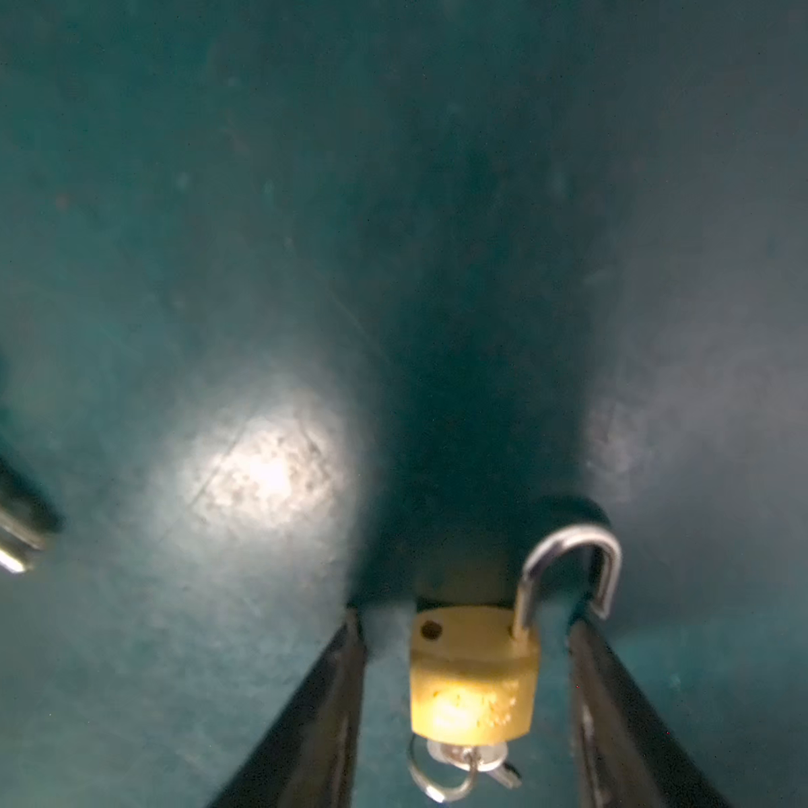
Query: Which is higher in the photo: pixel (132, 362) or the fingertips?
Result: pixel (132, 362)
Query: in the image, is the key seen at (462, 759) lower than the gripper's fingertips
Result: yes
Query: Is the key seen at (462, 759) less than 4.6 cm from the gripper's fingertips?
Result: yes
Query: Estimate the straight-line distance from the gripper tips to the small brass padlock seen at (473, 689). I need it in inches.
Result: around 0.4 in
